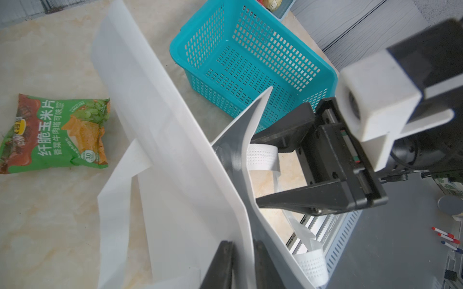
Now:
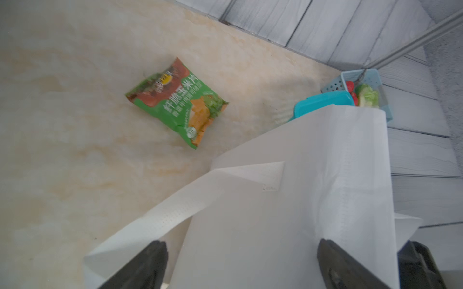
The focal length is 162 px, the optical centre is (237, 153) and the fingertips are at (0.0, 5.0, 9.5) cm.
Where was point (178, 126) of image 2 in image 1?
[72, 160]
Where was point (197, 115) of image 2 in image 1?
[81, 136]
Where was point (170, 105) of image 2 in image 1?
[44, 148]
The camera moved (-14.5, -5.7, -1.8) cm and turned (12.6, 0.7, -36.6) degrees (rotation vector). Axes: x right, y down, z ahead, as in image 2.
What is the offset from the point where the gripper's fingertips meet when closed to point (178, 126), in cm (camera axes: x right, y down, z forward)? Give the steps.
Match in image 1: (72, 160)
Lens distortion: small
With the camera's turn undone = (72, 160) rotated by (-12.6, -0.7, 36.6) degrees = (91, 95)
Parallax in x = 91 - 178 = -87 px
Pixels from centre = 91 - 237 = -146 px
Depth = (focal length · move right - pixels from centre · move ahead) / parallax = (162 · (-14.5) - (-146) · (-1.8)) / (-87) = (-2349 - 262.8) / (-87) = -2611.8 / (-87) = 30.0 cm
Right of the camera ≈ -10.8 cm
Down from the camera ≈ -4.6 cm
Offset = (right, down, depth) - fingertips = (-10.8, -4.6, 30.0) - (0.0, 5.0, 9.5) = (-10.8, -9.6, 20.5) cm
Is that point where the fingertips would close? no
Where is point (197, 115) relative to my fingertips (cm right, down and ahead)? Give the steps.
Match in image 1: (81, 136)
Lens distortion: small
With the camera's turn undone = (81, 136) rotated by (-12.6, -0.7, 36.6) degrees = (115, 83)
Parallax in x = 115 - 197 = -82 px
Pixels from centre = 115 - 237 = -122 px
Depth = (focal length · move right - pixels from centre · move ahead) / parallax = (162 · (-14.5) - (-122) · (-1.8)) / (-82) = (-2349 - 219.6) / (-82) = -2568.6 / (-82) = 31.3 cm
Right of the camera ≈ -7.6 cm
Down from the camera ≈ -6.7 cm
Offset = (right, down, depth) - fingertips = (-7.6, -6.7, 31.3) - (0.0, 5.0, 9.5) = (-7.6, -11.7, 21.8) cm
Is that point where the fingertips would close? no
